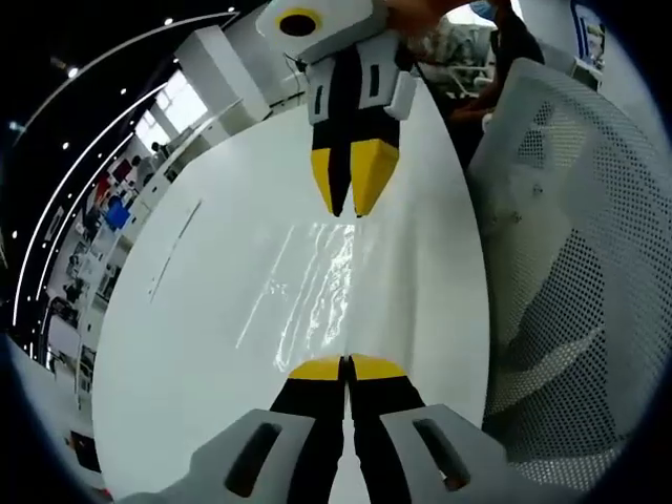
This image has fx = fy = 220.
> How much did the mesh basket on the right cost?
I can't tell what the basket cost from a photo.
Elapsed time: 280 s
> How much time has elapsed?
280 seconds have elapsed.
> Which is closer to the camera if you compare pixel <410, 255> and pixel <497, 334>?
pixel <497, 334>
> Out of pixel <333, 366> and pixel <176, 168>, which one is the farther away?
pixel <176, 168>
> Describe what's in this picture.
A fisheye view shows two grippers with yellow and black tips over a white table with a shiny clear sheet or bag on it, a mesh basket on the right, and a room with a person in the background.
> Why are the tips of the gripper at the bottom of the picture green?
They aren't green; the gripper's tips are yellow and black.
> From where this photo was taken, how far away is the white tabletop at pixel <189, 315>?
approx. 27.7cm
